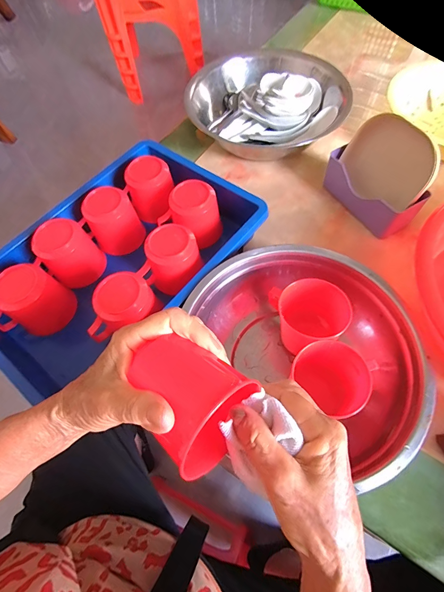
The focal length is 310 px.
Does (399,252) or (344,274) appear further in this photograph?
(399,252)

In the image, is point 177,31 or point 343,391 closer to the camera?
point 343,391

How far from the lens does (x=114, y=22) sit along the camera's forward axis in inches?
47.67

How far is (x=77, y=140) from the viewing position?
1444 mm

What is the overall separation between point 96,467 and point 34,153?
4.771 ft

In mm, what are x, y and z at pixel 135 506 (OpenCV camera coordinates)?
(-129, 314, 458)

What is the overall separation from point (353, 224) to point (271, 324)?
0.705 feet

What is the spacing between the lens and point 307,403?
21.4cm

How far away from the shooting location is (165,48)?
5.325ft

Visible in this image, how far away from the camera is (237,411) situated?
8.49 inches

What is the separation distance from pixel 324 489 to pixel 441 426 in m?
0.251

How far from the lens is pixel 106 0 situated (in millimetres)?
1150

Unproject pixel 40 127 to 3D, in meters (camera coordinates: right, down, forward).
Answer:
(-0.889, -0.824, 1.503)

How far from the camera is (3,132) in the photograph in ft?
4.411

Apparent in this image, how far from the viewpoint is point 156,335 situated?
0.737ft

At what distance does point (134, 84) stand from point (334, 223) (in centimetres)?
138.7

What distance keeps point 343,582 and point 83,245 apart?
0.412 meters

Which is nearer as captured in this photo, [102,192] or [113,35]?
[102,192]

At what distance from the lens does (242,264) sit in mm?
378

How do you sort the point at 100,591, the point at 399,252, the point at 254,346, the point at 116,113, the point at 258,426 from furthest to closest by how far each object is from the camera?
1. the point at 116,113
2. the point at 399,252
3. the point at 254,346
4. the point at 100,591
5. the point at 258,426

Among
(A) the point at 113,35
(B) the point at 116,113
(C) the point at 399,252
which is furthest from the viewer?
(B) the point at 116,113

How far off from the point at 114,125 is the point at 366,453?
1.663m

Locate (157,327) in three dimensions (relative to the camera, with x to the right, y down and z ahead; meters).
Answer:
(-0.047, 0.023, 0.224)
